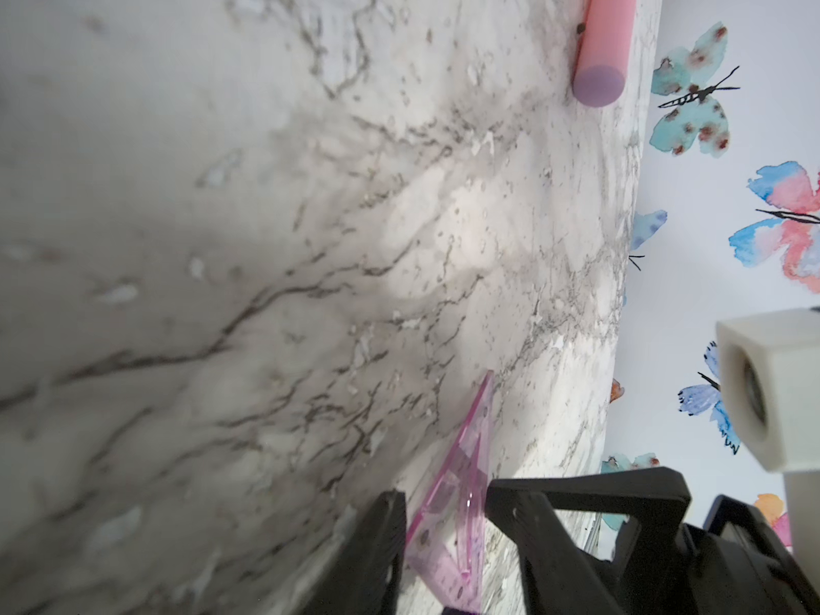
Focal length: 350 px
- In the camera on the hand, the shorter pink ruler is how much up or down from the gripper center line (centimetres)? A rough figure will do.
- down 6cm
